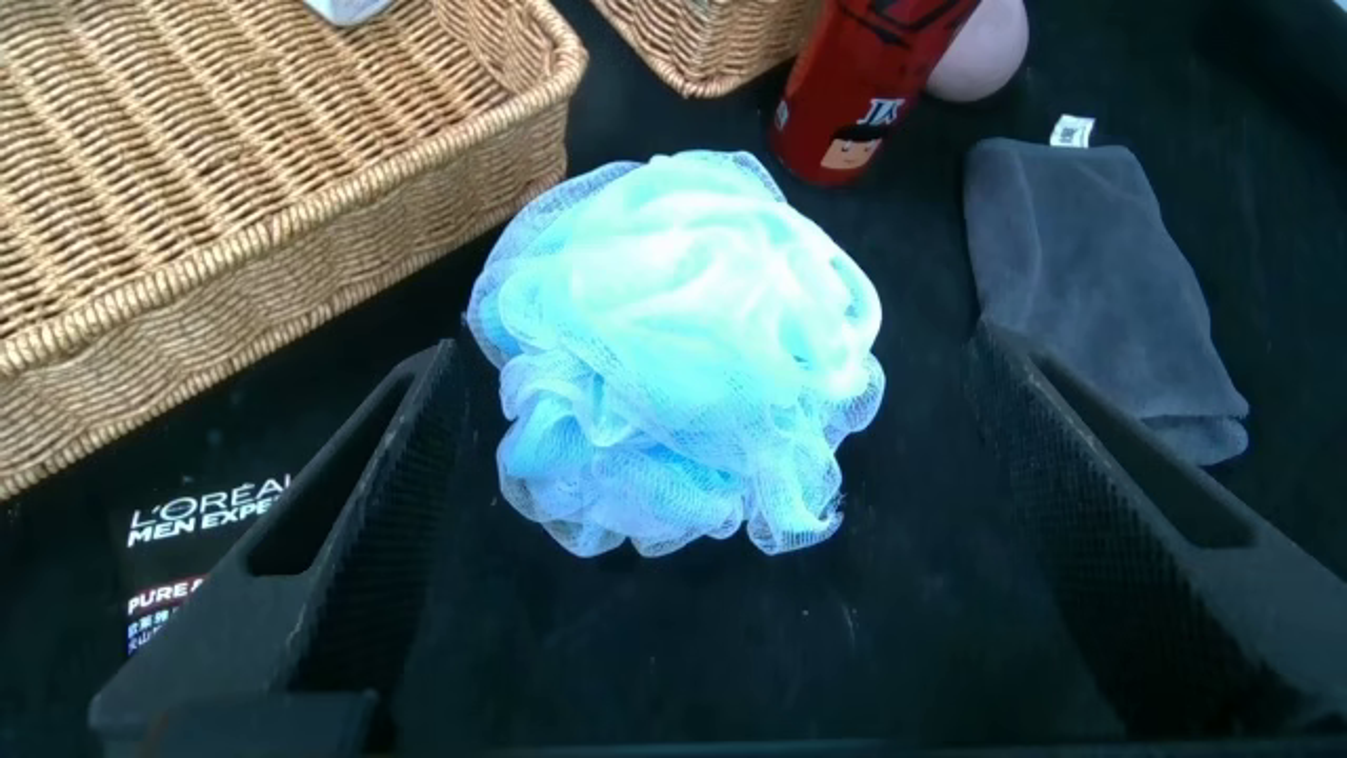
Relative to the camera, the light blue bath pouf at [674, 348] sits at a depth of 19.2cm.
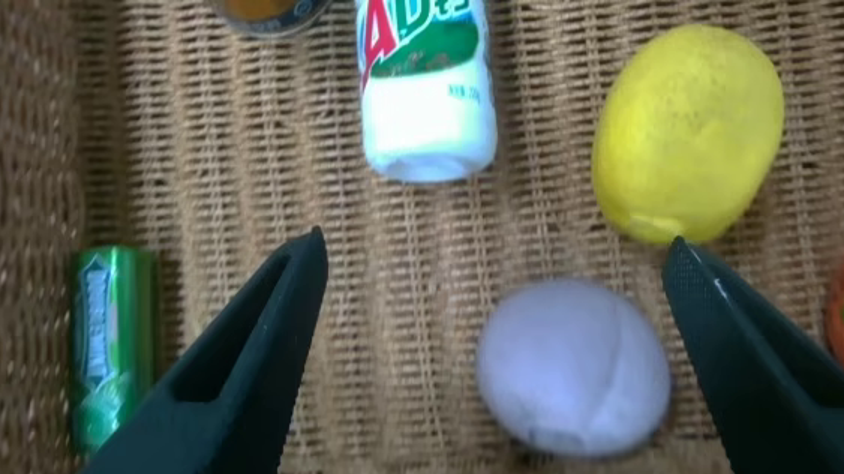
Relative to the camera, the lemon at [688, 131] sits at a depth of 15.7cm.
